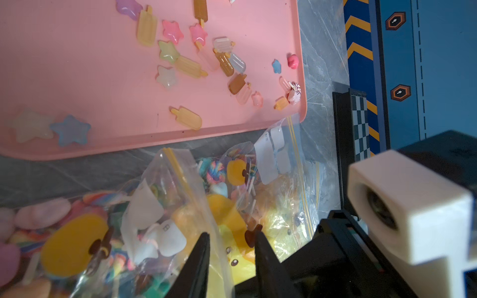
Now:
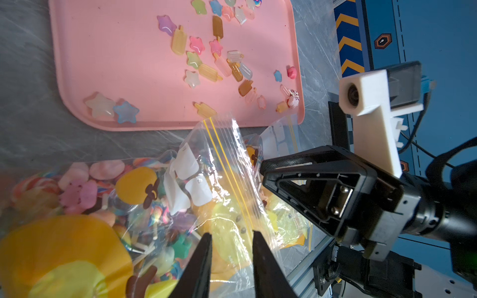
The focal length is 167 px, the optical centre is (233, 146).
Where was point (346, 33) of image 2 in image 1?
[354, 12]
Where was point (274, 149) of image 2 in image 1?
[271, 159]
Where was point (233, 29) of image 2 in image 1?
[221, 9]
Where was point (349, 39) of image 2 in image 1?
[357, 19]
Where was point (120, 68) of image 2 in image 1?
[59, 69]
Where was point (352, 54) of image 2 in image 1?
[360, 35]
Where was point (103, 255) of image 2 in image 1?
out of view
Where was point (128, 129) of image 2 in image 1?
[74, 155]
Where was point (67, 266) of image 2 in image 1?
out of view
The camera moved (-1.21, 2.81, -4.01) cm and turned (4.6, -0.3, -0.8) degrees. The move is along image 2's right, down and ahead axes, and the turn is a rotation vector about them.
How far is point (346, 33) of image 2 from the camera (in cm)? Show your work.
Same point in image 1: (354, 12)
Lens distortion: small, but non-square pixels can throw off triangulation
Estimated depth ≈ 62.5 cm
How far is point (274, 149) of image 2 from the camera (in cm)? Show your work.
Same point in image 1: (271, 159)
Lens distortion: small
Without the rotation = (271, 159) rotated by (-4.6, 0.3, 0.8) degrees = (272, 173)
Parallax in y = 173 - 149 = 24 px
Pixels from centre = 173 - 146 = 27 px
Depth = (focal length × move down - pixels from centre × move ahead) / parallax = (167 × 2.81 - 27 × (-4.01)) / 24 = (469.27 - (-108.27)) / 24 = 577.54 / 24 = 24.1 cm
